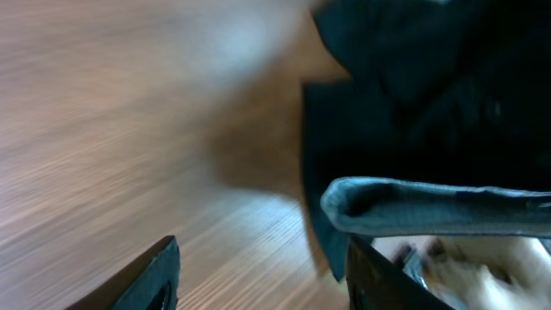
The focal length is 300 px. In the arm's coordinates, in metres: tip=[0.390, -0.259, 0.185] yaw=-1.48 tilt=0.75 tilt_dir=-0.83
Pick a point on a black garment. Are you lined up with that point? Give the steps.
Black garment: pixel (442, 116)
Spot straight below the gripper: (126, 177)
Gap right in the picture ≈ 0.353 m
Gap up in the picture ≈ 0.062 m
Picture right, in the arm's axes = (cos(yaw), sin(yaw)) = (cos(-1.48), sin(-1.48)) = (0.091, -0.996)
Picture up, in the arm's axes = (-sin(yaw), cos(yaw)) = (0.996, 0.091)
Move = gap right × picture right + gap up × picture up = 0.353 × (0.091, -0.996) + 0.062 × (0.996, 0.091) = (0.094, -0.346) m
Target = tip + move = (0.390, -0.259) + (0.094, -0.346) = (0.484, -0.605) m
Distance to move = √(0.094² + (-0.346)²) = 0.359 m
Lined up (within 0.02 m)? 0.359 ≥ 0.02, so no
